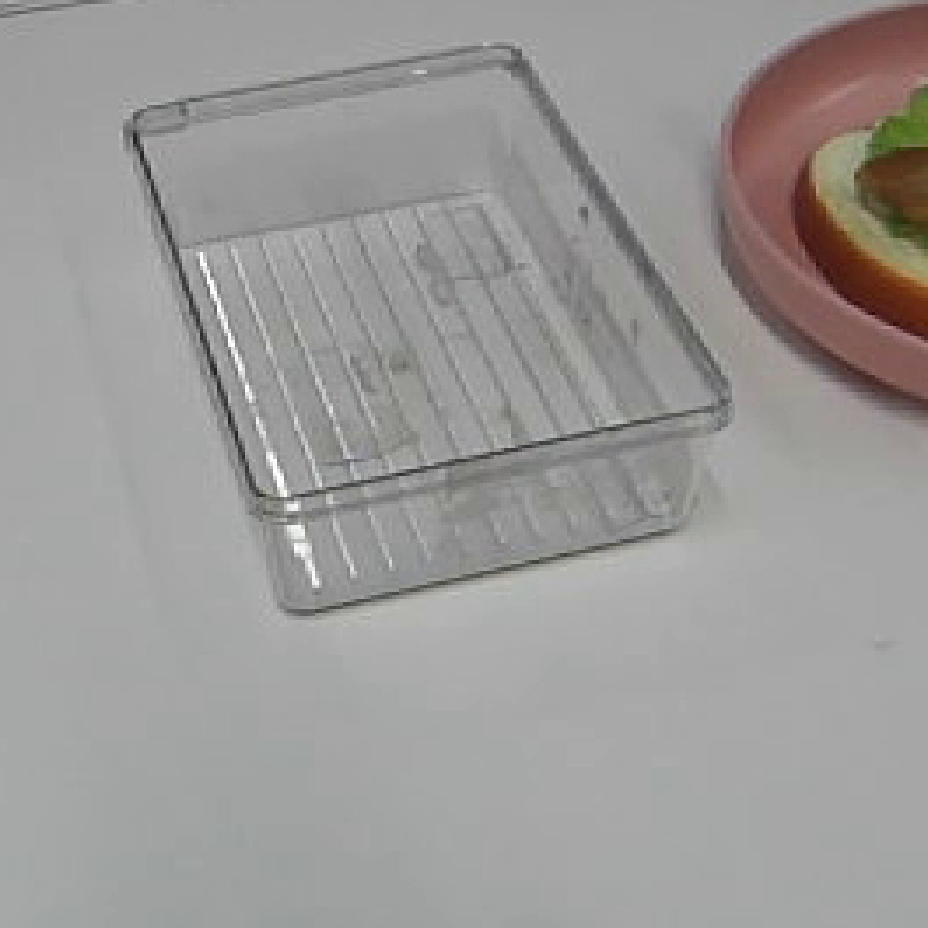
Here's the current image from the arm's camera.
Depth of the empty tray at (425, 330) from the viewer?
About 55 centimeters.

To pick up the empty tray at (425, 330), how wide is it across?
About 13 centimeters.

